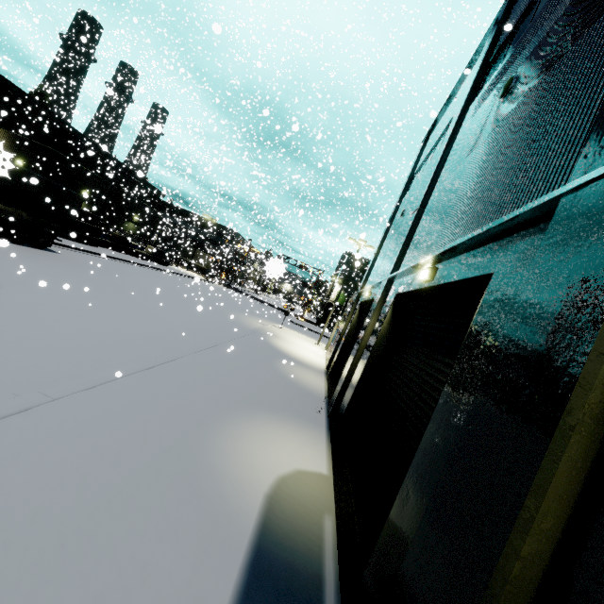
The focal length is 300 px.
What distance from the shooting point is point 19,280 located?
429 inches

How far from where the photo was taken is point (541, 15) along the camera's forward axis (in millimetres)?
6285

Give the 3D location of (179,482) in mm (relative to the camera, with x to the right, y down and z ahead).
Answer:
(-1758, 2599, 4344)

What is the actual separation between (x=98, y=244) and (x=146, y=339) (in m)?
23.9

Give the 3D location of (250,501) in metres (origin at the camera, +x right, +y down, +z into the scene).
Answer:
(-0.78, 3.03, 4.58)

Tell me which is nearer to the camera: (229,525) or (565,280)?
(565,280)

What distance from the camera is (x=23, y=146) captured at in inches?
995

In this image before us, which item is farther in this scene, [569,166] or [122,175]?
[122,175]

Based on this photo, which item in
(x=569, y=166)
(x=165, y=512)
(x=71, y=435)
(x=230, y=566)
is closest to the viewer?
(x=569, y=166)

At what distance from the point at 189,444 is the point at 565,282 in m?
5.65

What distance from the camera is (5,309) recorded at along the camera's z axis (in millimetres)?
8156

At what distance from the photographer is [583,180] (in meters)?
2.38

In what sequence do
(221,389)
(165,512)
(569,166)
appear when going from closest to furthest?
(569,166)
(165,512)
(221,389)

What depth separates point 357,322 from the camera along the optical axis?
1658cm

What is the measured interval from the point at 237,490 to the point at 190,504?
84cm

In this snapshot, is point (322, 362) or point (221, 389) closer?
point (221, 389)

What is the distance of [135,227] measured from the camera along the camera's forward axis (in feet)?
125

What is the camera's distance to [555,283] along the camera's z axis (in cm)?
228

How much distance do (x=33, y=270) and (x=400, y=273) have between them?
15.0 m

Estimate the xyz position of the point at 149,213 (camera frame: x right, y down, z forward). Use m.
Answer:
(-19.92, -11.53, 39.47)

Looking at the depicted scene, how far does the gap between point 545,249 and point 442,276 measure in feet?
9.62

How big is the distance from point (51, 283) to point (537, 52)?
53.8 ft

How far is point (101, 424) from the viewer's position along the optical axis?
4.86 m
